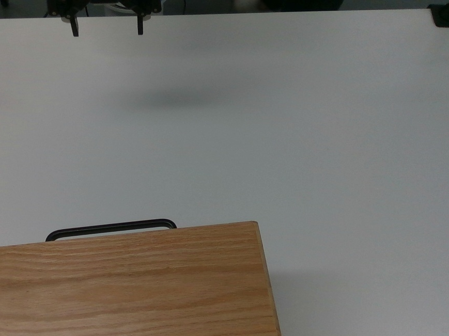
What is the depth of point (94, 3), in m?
0.613
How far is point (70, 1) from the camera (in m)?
0.630
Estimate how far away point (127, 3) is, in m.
0.611
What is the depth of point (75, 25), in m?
0.651
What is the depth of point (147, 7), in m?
0.632
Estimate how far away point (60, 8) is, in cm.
62.3
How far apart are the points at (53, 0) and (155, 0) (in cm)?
13.3
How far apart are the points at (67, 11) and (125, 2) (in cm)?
8.2
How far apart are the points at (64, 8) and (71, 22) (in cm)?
2.3
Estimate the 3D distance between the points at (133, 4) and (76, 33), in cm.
10.3
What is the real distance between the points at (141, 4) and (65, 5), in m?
0.103
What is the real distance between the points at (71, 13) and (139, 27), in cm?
9.7
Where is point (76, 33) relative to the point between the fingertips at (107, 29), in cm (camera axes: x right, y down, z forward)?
-4.4, 0.9, -1.3
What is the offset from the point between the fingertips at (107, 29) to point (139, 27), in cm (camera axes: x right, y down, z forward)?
4.7, 0.1, -1.5
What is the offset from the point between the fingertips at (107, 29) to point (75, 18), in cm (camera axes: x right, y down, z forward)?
-4.1, -0.7, -2.7
